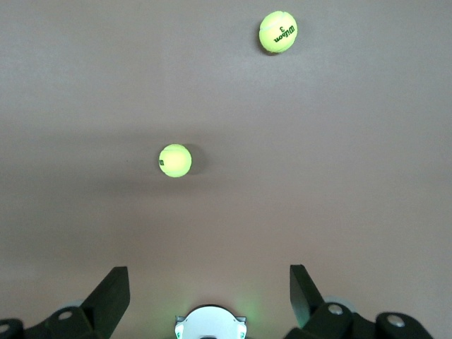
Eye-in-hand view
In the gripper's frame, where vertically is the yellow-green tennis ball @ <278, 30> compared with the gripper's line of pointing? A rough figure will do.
Up 11 inches

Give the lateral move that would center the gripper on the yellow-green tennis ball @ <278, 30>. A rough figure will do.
Right 4 inches

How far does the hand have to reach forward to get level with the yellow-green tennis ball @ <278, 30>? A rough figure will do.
13 inches

